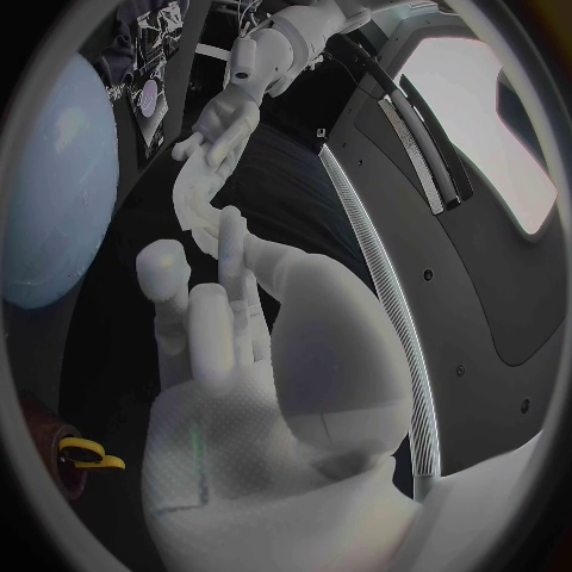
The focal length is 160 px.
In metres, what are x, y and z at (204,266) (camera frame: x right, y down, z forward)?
(-0.338, -0.069, 0.654)

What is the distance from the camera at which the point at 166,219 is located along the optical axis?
63.7 centimetres

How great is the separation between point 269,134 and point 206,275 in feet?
6.782

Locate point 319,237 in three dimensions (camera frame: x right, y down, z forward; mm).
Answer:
(314, -314, 1257)

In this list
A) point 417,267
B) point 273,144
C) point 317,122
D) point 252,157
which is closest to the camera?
point 417,267

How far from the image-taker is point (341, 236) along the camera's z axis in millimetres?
1476

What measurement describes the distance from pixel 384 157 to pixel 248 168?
1474 mm

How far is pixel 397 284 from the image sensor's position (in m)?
1.180

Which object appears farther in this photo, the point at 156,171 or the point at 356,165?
the point at 356,165

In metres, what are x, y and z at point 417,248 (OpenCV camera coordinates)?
(1.130, -0.249, 1.031)

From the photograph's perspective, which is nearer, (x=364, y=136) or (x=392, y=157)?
(x=392, y=157)

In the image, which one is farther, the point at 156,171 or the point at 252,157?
the point at 252,157

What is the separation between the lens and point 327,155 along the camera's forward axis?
7.614ft

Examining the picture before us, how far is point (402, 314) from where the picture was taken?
109.6 cm

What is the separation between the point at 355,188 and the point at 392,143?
64.0cm

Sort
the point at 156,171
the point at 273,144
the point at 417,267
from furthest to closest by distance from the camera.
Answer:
the point at 273,144 → the point at 417,267 → the point at 156,171

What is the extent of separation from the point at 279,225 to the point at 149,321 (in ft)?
2.880

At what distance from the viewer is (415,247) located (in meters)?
1.052

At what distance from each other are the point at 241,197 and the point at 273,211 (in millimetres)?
243

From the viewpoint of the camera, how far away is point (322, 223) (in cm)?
139.2

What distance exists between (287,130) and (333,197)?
1342mm

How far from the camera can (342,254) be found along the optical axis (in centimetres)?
133.5

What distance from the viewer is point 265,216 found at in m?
1.034
